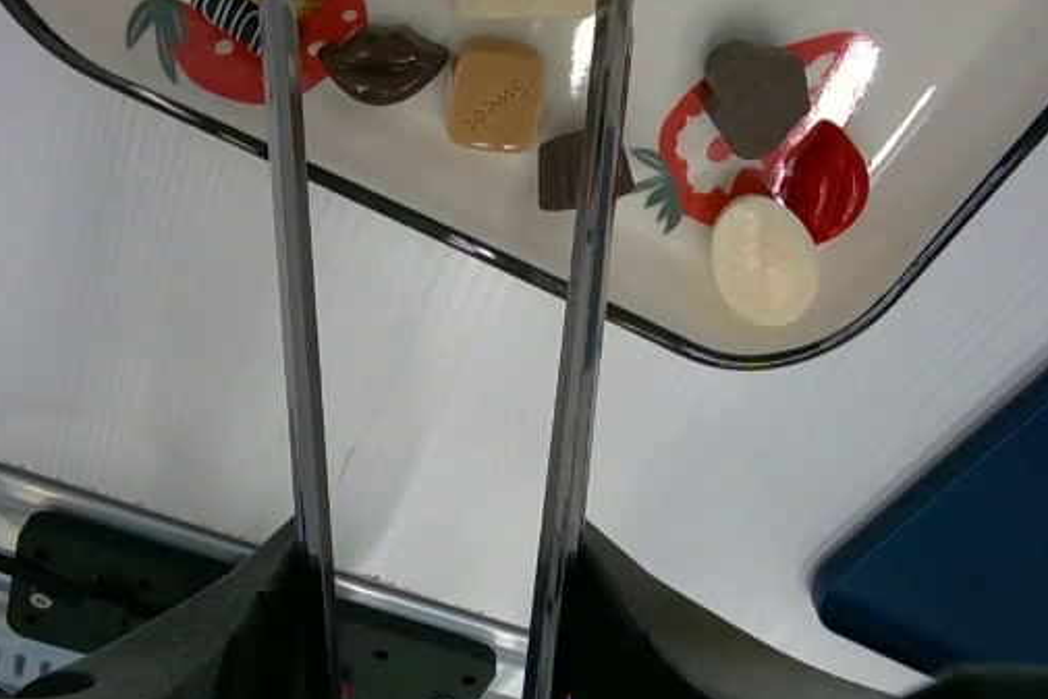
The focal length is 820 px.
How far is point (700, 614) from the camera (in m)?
0.10
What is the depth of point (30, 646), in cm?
35.3
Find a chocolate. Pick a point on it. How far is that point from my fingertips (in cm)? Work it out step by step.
Where the fingertips would meet: at (437, 529), depth ≈ 14.9 cm
Chocolate: at (494, 94), depth ≈ 20.6 cm
Forward = object depth − fingertip depth = 20.6 − 14.9 = 5.7 cm
Right of the fingertips ≈ 1.3 cm
Down from the fingertips ≈ -10.4 cm
Distance = √(forward² + right² + down²) = √(5.7² + 1.3² + (-10.4)²) = 11.9 cm
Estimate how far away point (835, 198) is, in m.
0.22
